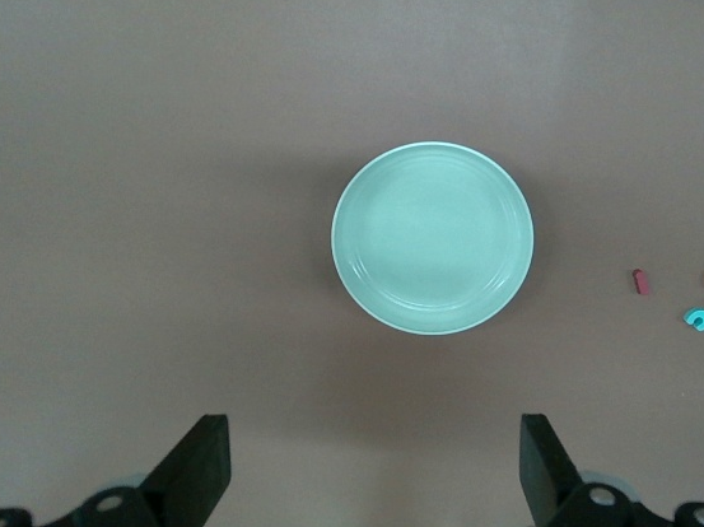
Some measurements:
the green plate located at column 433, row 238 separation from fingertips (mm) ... 346
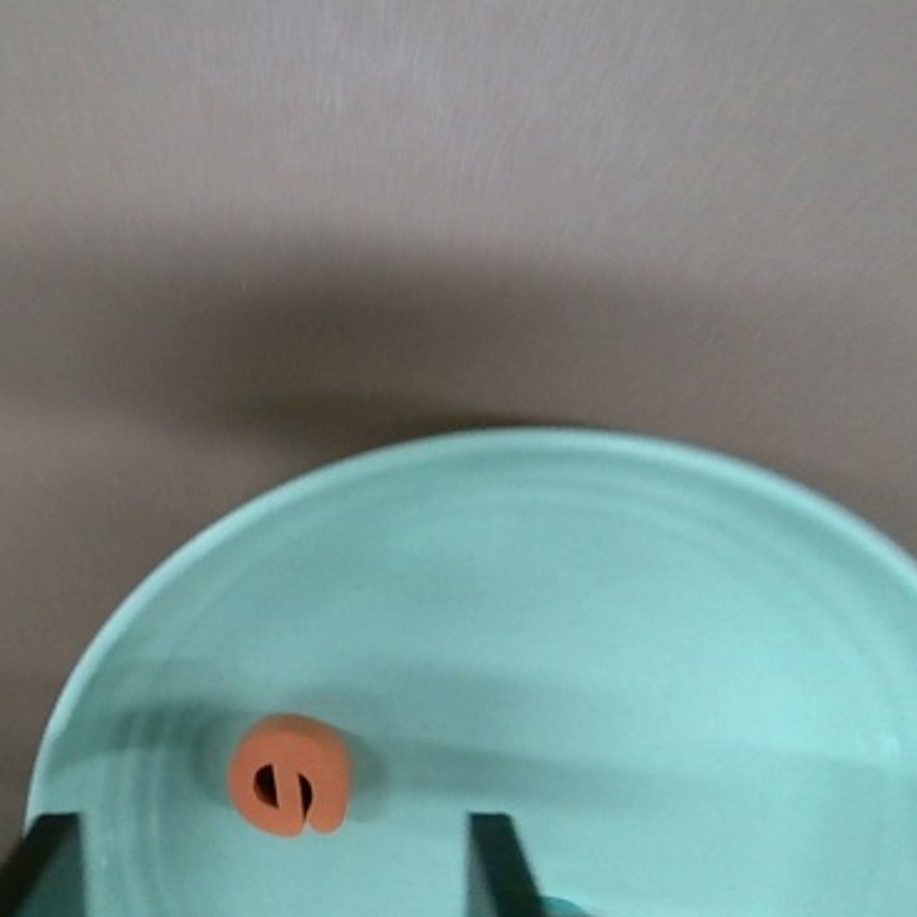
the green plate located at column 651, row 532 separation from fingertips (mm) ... 91
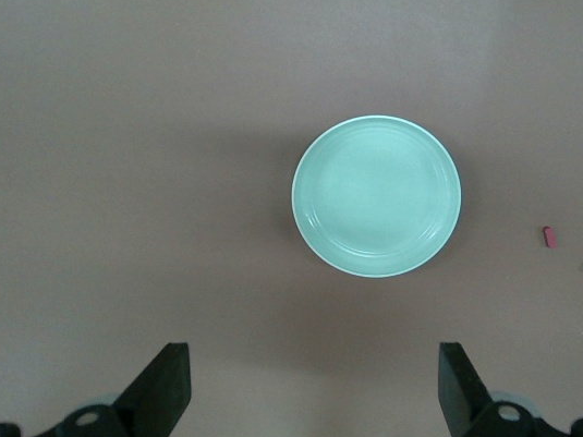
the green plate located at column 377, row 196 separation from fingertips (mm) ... 359
